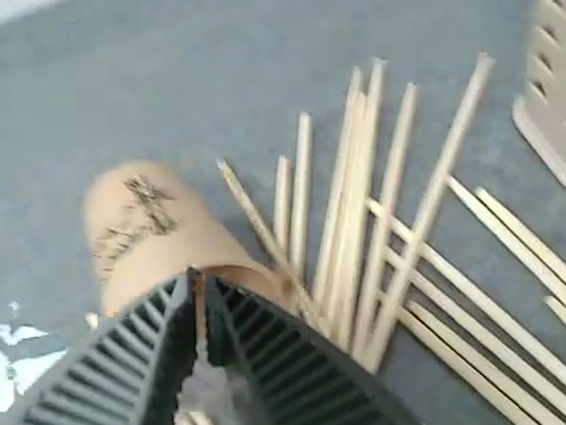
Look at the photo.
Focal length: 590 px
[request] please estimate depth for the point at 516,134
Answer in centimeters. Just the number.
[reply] 30.5
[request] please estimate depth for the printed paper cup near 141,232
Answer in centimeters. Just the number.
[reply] 23.3
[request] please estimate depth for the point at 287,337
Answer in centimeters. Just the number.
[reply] 10.4
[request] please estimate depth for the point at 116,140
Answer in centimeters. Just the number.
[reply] 36.5
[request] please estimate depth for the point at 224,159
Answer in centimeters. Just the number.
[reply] 33.7
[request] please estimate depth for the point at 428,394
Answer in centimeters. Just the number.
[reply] 24.3
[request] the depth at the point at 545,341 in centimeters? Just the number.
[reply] 24.6
